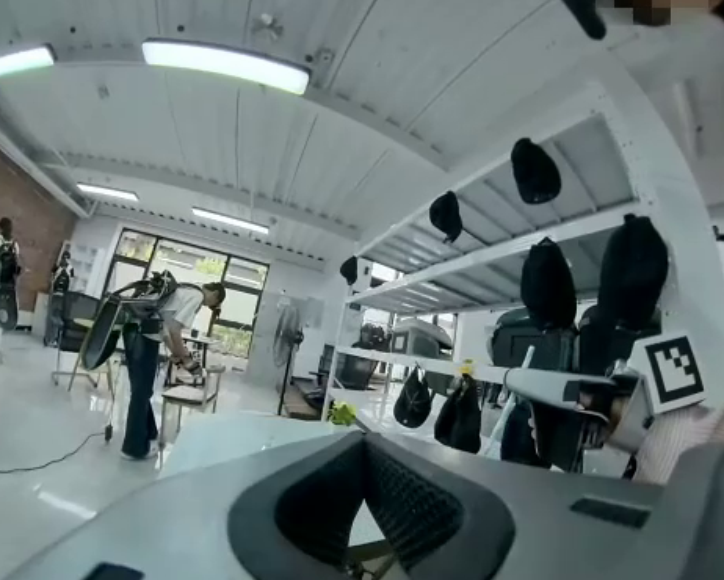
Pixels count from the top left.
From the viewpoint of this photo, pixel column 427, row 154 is 2.00 m away.
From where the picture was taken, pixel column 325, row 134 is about 2.12 m away.
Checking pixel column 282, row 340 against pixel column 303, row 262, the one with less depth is pixel column 282, row 340.
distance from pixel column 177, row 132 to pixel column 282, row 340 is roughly 2.74 m
